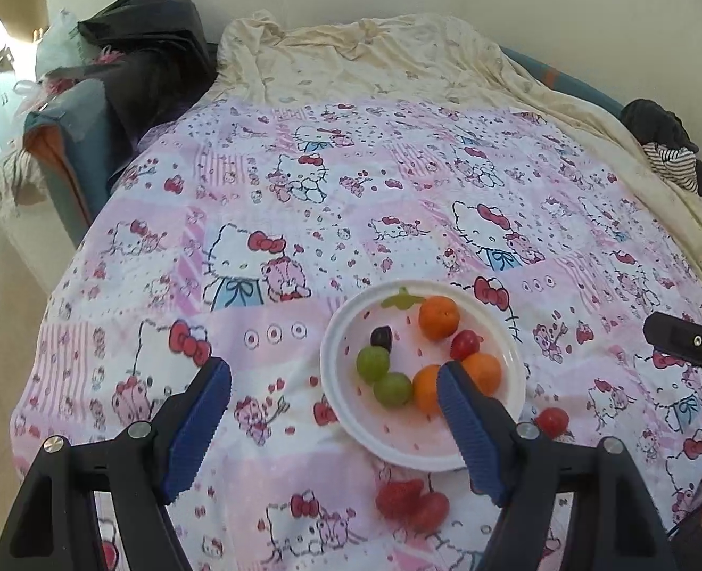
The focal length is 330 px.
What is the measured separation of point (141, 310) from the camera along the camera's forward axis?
0.265m

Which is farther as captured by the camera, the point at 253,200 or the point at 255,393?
the point at 253,200

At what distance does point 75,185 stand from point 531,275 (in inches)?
24.41

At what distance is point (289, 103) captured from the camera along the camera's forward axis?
76.7 cm

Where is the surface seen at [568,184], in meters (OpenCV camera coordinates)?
(0.469, -0.210, 0.565)

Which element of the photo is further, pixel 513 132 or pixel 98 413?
pixel 513 132

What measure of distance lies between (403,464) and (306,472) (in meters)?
0.072

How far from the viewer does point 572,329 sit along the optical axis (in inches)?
13.18

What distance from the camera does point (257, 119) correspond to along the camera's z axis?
631mm

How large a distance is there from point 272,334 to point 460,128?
66.5 centimetres

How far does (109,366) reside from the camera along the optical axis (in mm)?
232

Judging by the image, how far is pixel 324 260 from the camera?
36.8 centimetres

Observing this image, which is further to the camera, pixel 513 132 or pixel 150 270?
pixel 513 132

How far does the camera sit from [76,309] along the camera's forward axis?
0.811ft

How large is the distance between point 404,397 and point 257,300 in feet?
0.537

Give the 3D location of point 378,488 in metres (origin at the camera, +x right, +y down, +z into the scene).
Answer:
(0.023, 0.159, 0.222)

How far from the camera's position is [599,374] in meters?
0.288

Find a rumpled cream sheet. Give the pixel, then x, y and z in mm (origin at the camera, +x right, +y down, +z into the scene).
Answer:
(385,57), at (147, -893, 1064)
